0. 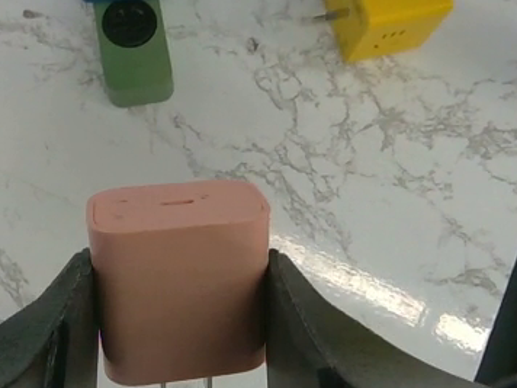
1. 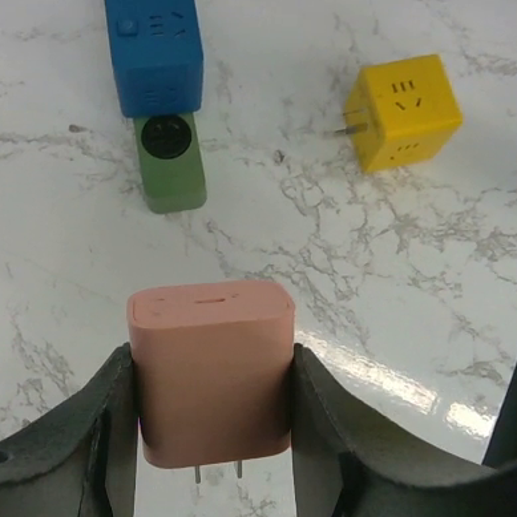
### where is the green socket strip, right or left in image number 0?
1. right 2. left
2.

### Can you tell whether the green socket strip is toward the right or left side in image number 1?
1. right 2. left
2.

